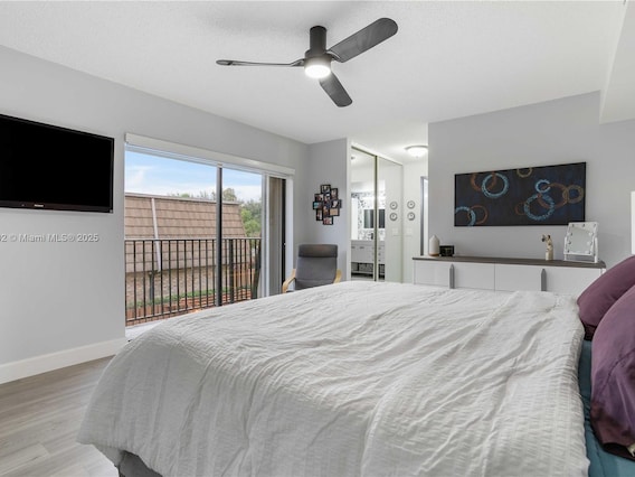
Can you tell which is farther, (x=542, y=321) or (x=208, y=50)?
(x=208, y=50)

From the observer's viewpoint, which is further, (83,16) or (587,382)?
(83,16)

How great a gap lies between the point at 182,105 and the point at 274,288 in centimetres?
265

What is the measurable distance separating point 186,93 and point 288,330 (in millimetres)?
2999

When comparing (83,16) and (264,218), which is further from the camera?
(264,218)

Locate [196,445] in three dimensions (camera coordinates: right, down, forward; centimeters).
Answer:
(-37, 63, 105)

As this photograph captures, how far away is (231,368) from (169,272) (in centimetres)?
389

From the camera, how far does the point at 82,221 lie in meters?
3.02

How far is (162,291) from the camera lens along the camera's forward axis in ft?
14.7

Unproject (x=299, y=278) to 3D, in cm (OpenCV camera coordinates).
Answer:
(-24, 50, 440)

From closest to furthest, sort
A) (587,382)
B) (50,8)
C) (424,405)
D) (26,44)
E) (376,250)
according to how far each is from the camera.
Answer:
(424,405) → (587,382) → (50,8) → (26,44) → (376,250)

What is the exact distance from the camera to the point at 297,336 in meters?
1.28

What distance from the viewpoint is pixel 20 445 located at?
1793mm

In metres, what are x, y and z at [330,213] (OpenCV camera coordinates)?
(0.19, -0.37, 5.10)

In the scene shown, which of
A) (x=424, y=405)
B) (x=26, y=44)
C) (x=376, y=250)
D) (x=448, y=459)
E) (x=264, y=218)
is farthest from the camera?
(x=376, y=250)

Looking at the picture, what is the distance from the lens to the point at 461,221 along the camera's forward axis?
4156 mm

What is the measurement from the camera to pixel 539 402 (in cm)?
76

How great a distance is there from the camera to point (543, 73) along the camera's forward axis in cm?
302

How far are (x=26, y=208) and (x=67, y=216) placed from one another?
0.96 feet

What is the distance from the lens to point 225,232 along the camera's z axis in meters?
4.54

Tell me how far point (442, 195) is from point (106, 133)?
12.1ft

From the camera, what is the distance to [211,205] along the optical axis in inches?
178

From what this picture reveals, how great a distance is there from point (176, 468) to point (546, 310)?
5.47 feet
